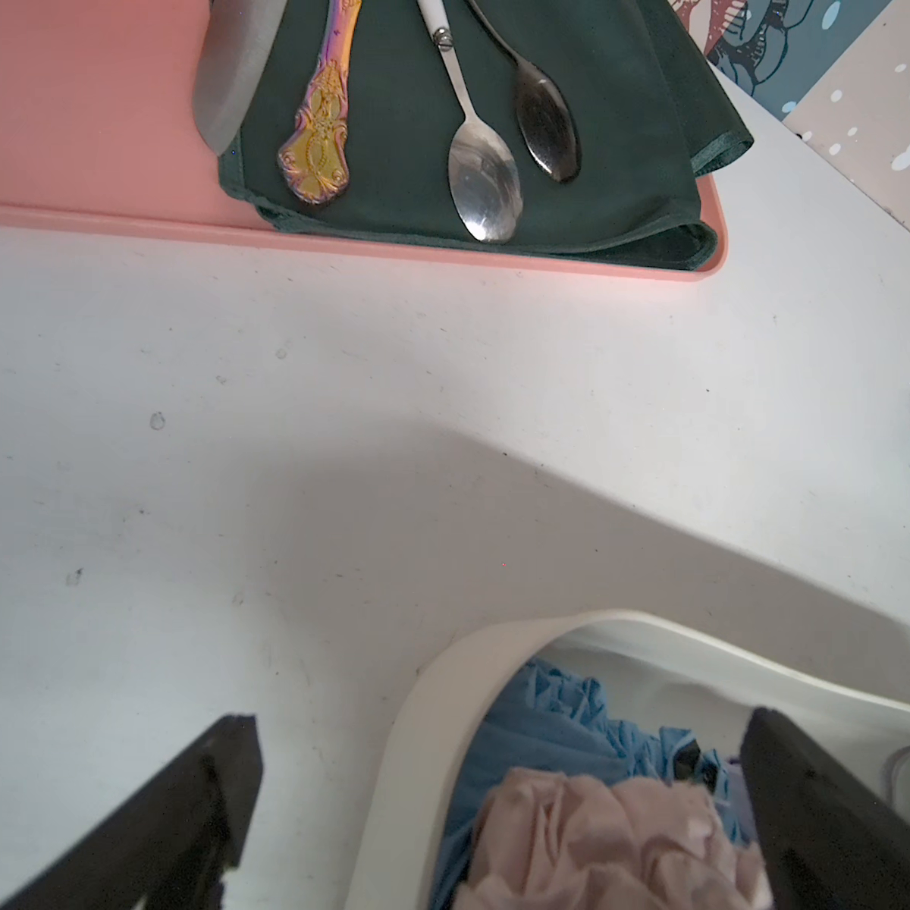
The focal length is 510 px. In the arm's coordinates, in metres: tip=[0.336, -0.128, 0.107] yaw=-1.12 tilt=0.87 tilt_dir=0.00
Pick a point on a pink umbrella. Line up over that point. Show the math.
Pink umbrella: pixel (610, 836)
Going straight down, the gripper lands at: (379, 676)
Error right in the picture ≈ 0.020 m
Error up in the picture ≈ -0.018 m
Picture right, in the arm's axes = (cos(yaw), sin(yaw)) = (cos(-1.12), sin(-1.12)) = (0.436, -0.900)
Picture up, in the arm's axes = (-sin(yaw), cos(yaw)) = (0.900, 0.436)
Move = error right × picture right + error up × picture up = 0.020 × (0.436, -0.900) + (-0.018) × (0.900, 0.436) = (-0.007, -0.026) m
Goal = tip + move = (0.336, -0.128) + (-0.007, -0.026) = (0.329, -0.154) m
Length of the move = √((-0.007)² + (-0.026)²) = 0.027 m
Lined up before moving (within 0.02 m)? 0.027 ≥ 0.02, so no
